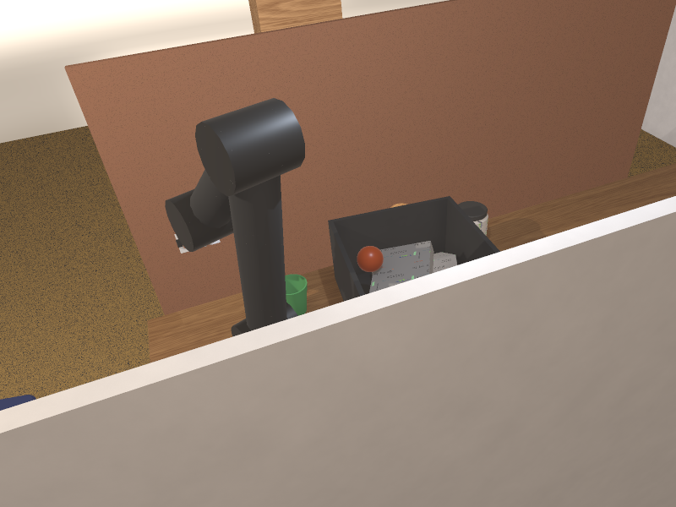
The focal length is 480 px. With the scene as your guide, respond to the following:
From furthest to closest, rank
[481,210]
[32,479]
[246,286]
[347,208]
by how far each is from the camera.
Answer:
[347,208] → [481,210] → [246,286] → [32,479]

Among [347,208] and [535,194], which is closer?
[347,208]

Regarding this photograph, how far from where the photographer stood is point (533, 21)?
57.23 inches

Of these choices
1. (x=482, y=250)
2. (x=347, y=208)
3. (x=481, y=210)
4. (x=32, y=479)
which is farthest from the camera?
(x=347, y=208)

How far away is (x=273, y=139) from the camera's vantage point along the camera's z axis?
607 millimetres

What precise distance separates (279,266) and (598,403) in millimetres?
478

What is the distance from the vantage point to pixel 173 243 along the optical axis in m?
1.421

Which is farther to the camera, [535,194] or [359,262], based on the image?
[535,194]

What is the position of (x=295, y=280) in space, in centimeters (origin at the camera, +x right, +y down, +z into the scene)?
(-9.9, 6.4, 112.0)

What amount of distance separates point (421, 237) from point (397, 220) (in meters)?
0.087

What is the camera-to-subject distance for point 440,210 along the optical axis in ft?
3.817

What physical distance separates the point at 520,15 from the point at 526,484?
4.308 feet

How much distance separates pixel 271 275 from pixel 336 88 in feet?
2.510

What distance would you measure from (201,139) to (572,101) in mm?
1483

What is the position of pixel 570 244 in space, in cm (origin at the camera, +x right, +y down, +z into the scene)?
(19.6, -0.7, 40.8)

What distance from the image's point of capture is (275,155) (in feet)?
2.012

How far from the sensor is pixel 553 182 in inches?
72.33

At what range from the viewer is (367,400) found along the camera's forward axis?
1.376 ft

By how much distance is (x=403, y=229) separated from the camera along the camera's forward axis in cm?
116.9

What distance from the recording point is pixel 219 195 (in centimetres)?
70.4

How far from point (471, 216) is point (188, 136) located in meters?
0.756

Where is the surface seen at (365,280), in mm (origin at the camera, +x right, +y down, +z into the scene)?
(68, 66, 1194)

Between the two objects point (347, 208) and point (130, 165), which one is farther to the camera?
point (347, 208)
